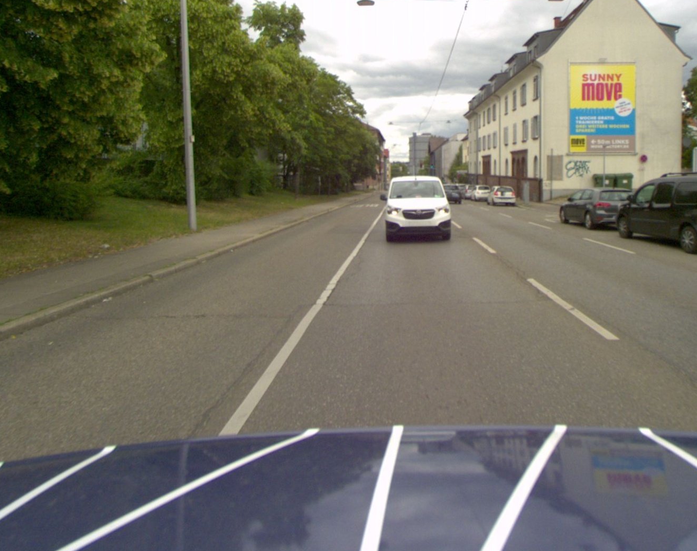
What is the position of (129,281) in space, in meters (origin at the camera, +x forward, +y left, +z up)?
(8.82, 3.66, -0.02)

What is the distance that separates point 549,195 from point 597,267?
28188 mm

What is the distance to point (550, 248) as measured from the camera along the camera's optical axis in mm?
10645

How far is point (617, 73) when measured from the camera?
31142 mm

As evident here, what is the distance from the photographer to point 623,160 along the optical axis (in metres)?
32.6

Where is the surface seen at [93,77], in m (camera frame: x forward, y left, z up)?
(8.03, 4.18, 3.30)

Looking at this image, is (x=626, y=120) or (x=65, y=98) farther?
(x=626, y=120)

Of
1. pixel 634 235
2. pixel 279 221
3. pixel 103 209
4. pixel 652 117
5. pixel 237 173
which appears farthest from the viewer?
pixel 652 117

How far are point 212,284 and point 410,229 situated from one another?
538 cm

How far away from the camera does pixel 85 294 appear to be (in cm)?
779

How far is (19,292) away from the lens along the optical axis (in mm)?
7925

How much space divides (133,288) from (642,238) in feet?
41.2

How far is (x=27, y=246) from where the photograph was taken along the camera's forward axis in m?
10.9

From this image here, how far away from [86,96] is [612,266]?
9.75 meters

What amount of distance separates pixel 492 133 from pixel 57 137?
167ft

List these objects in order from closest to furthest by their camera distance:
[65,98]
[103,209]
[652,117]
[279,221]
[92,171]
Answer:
[65,98] < [92,171] < [103,209] < [279,221] < [652,117]

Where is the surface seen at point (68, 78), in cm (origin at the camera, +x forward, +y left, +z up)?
(802, 457, 327)

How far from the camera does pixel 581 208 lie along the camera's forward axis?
52.8ft

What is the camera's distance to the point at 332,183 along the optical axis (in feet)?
184

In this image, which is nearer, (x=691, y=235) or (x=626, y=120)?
(x=691, y=235)

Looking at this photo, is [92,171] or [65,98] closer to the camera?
[65,98]

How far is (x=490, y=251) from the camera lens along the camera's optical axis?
1035cm

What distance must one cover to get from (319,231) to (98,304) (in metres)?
11.0
